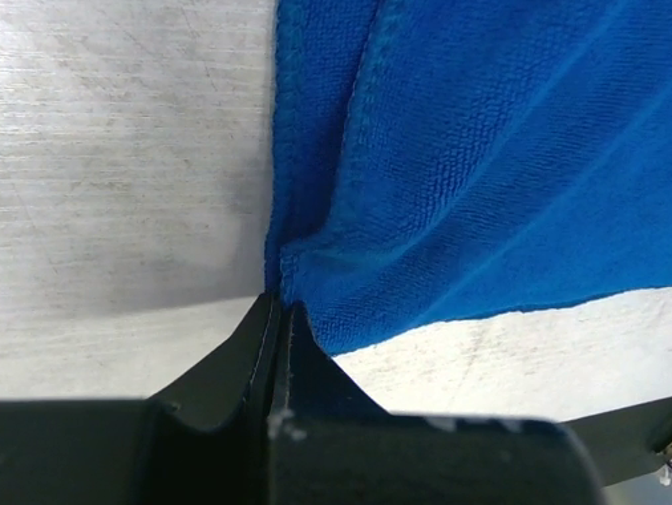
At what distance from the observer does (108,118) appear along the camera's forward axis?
10.5 centimetres

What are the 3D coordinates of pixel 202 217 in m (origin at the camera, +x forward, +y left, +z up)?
(0.130, 0.034, 0.009)

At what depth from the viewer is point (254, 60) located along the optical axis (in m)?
0.109

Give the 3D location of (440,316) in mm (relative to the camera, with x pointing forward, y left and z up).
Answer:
(191, -37, -23)

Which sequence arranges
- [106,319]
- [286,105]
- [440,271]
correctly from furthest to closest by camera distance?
1. [440,271]
2. [106,319]
3. [286,105]

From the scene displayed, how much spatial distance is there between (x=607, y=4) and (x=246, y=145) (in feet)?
0.292

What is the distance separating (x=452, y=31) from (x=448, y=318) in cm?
10.7

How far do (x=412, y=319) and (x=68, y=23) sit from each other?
0.426 feet

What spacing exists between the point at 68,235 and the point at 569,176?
0.138 meters

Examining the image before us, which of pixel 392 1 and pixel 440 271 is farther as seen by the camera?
pixel 440 271

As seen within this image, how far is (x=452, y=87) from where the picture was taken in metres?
0.127

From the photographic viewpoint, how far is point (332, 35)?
0.112m

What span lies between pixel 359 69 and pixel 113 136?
5.6cm

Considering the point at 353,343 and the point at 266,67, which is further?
the point at 353,343

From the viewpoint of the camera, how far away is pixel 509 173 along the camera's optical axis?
0.498 feet

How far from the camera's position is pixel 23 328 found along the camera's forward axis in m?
0.133

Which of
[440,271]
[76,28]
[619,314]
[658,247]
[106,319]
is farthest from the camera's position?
[619,314]

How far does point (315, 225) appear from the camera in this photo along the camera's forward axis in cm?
14.2

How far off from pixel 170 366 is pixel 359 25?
0.114m

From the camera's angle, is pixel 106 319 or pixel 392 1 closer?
pixel 392 1

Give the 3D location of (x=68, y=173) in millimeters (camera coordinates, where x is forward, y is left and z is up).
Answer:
(110, 58, 17)

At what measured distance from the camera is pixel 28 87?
0.096m

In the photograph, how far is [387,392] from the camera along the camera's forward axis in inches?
8.81
